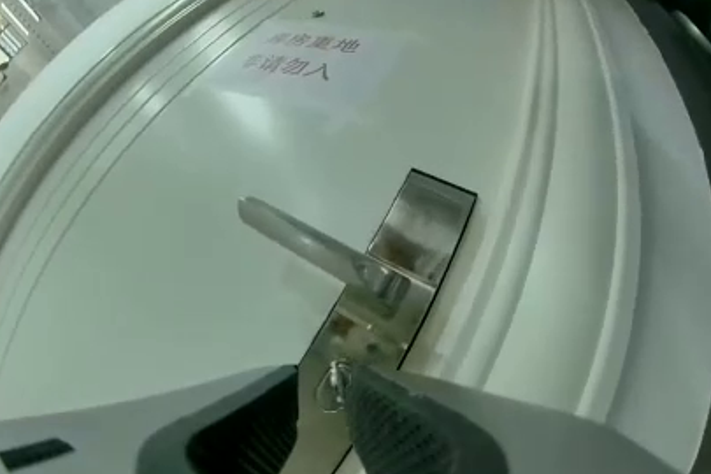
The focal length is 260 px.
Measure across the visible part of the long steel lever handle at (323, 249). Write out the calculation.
Physical size ≈ 12.8 cm
Opposite edges: (240, 199), (401, 296)
Size in the image = sqrt((401 - 240)^2 + (296 - 199)^2) = 188 px
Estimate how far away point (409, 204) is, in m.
0.232
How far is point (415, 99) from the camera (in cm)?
29.0
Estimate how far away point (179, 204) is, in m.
0.287
